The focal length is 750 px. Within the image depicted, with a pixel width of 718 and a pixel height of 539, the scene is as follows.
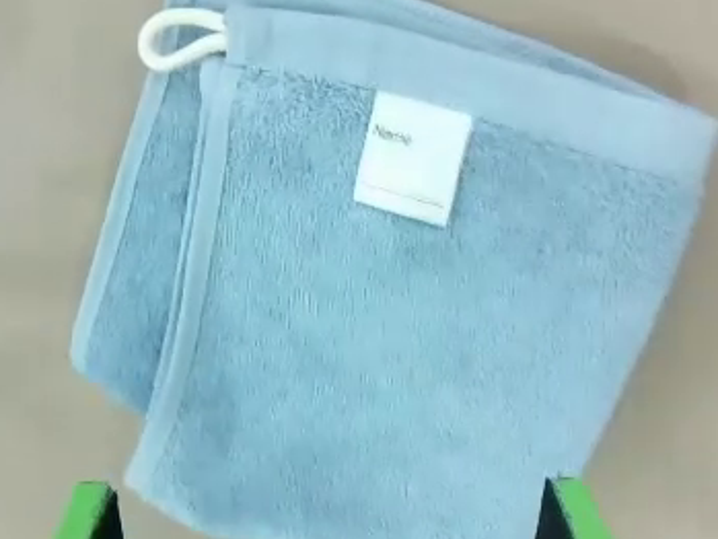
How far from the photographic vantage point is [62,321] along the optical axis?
29.3 cm

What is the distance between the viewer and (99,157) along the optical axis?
27.0 centimetres

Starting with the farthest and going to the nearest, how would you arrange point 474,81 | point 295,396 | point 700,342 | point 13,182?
point 13,182 > point 295,396 > point 700,342 > point 474,81

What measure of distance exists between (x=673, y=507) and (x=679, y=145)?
0.425 ft

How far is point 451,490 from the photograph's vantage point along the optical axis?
236 millimetres

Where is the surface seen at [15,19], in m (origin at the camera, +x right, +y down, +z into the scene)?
(-0.136, -0.102, 0.267)

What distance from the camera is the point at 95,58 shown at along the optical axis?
26.1cm

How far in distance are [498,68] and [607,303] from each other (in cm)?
7.3

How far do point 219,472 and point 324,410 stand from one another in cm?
4.2

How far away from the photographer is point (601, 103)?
7.32 inches

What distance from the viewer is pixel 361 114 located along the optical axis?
0.219 meters

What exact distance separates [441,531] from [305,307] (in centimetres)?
8.7

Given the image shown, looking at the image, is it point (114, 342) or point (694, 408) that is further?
point (114, 342)

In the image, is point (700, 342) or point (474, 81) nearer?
point (474, 81)

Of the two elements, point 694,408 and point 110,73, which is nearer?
point 694,408

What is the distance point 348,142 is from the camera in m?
0.223

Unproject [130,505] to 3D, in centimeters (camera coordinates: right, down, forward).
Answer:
(-9.9, 10.3, 30.5)

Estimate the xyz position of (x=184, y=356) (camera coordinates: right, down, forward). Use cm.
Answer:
(-6.0, 3.0, 25.0)

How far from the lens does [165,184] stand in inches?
9.92

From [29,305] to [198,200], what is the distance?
10.7 cm

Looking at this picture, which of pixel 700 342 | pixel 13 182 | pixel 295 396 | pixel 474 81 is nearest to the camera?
pixel 474 81

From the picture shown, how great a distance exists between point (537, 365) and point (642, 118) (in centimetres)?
7.9

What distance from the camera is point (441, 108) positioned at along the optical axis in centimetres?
20.8
